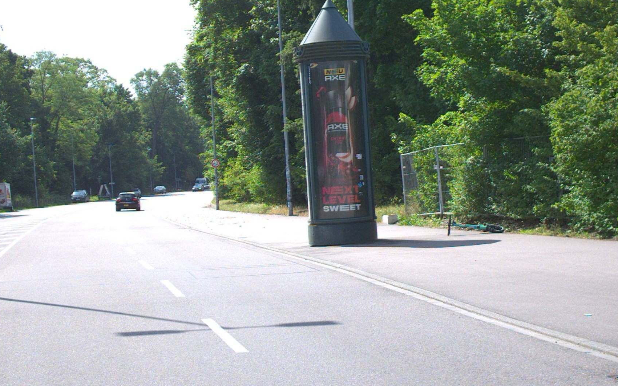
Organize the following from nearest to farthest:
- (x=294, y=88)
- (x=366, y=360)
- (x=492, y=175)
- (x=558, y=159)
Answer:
(x=366, y=360), (x=558, y=159), (x=492, y=175), (x=294, y=88)

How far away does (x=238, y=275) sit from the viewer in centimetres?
2079

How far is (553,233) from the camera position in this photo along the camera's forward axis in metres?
26.0

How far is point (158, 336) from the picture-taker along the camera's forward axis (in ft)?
43.2

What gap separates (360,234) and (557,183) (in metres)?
4.36

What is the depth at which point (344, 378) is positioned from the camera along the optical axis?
33.1 ft

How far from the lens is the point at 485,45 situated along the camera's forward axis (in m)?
28.6

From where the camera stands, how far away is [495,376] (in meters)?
10.0

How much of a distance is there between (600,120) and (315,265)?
228 inches

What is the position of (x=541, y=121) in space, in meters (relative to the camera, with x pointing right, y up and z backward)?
(5.06, 1.54, -27.13)

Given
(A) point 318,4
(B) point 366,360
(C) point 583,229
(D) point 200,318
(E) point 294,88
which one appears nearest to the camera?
(B) point 366,360

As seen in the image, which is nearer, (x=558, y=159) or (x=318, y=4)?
(x=558, y=159)

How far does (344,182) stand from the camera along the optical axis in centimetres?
2711

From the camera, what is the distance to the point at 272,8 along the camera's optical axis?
57.3m

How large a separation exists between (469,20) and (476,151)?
3.58m

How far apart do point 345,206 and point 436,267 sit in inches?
275

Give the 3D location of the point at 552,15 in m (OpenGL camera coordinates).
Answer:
(5.42, 3.94, -27.81)

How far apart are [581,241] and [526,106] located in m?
6.05

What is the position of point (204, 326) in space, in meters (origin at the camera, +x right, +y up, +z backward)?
(-1.17, -1.50, -13.98)

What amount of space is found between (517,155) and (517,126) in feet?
2.89

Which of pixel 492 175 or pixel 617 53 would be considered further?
pixel 492 175

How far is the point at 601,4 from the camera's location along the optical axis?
1024 inches

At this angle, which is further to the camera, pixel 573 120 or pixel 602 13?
pixel 602 13
